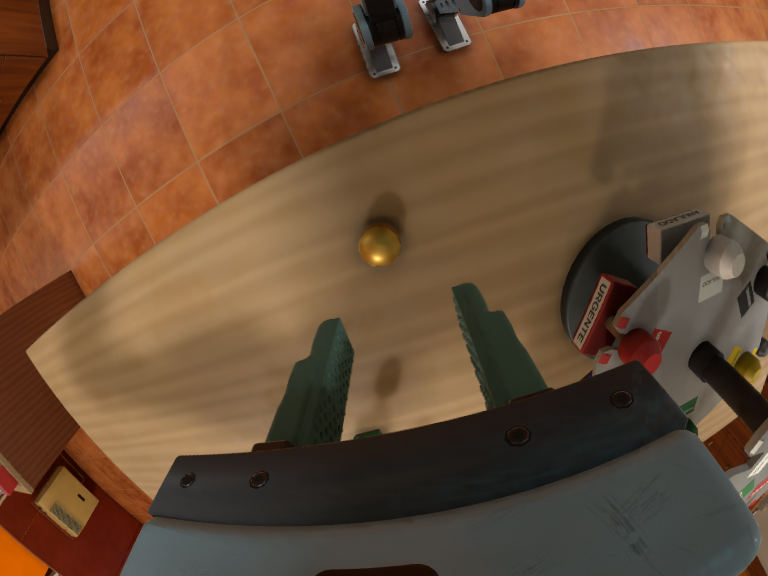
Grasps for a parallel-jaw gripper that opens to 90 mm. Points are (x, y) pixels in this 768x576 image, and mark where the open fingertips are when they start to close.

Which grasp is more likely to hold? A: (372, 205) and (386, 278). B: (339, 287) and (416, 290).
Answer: A

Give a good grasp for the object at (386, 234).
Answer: [[345, 240], [414, 245]]

